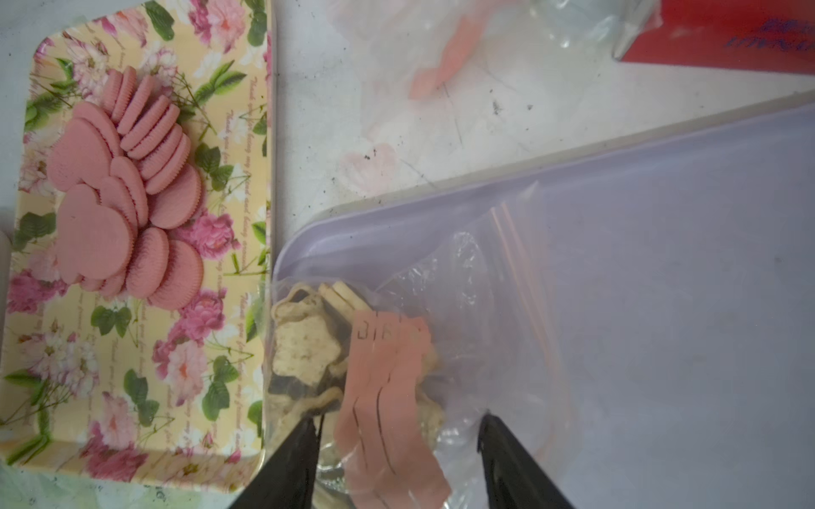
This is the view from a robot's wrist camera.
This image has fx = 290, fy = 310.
the lilac tray at (677, 223) left-right offset from the gripper axis	right 129 mm
the floral yellow tray at (131, 386) forward separation from the gripper tips along the approach axis	73 mm
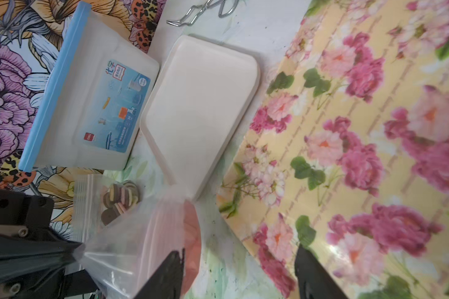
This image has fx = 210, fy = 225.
the yellow floral tray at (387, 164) left-right offset from the gripper axis	right 108 mm
the yellow floral tray forward separation from the gripper tips along the approach axis	67 mm
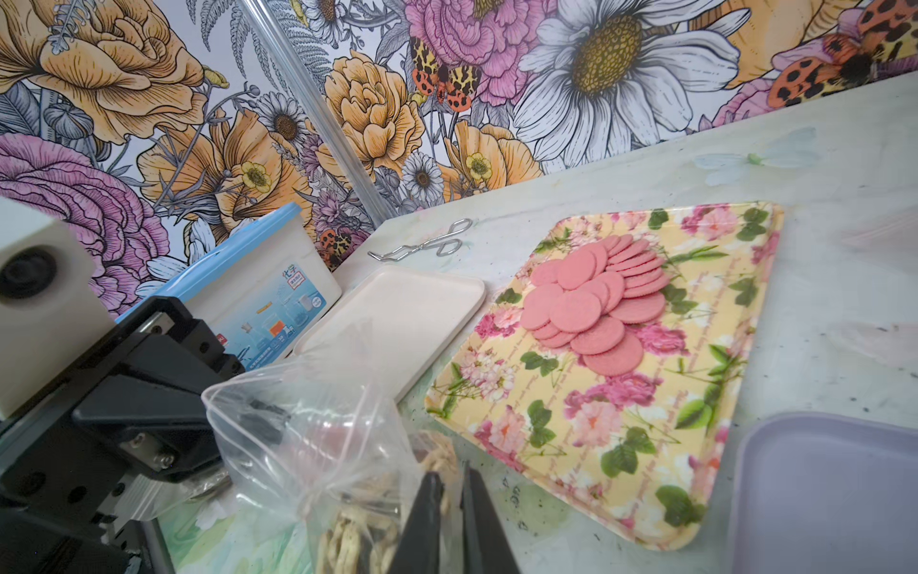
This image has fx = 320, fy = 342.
the floral tray at (619, 441) left-right offset from the gripper axis	right 110 mm
the lilac tray at (824, 513) forward separation from the gripper tips along the approach axis	31 mm
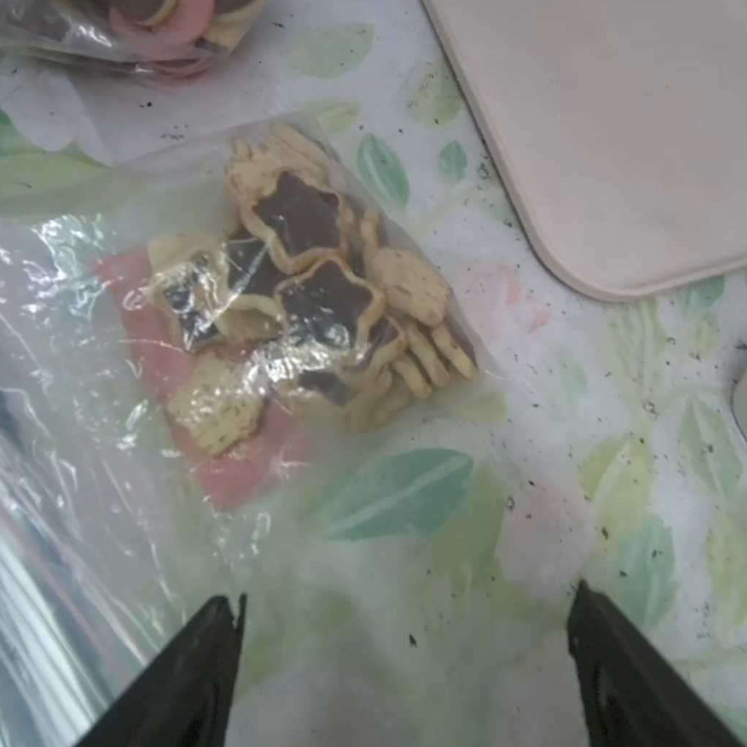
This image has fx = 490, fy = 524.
the ziploc bag at (1, 391) left-right offset from the gripper axis	left 124 mm
the ziploc bag at (1, 391) forward separation from the gripper tips along the approach axis	61 mm
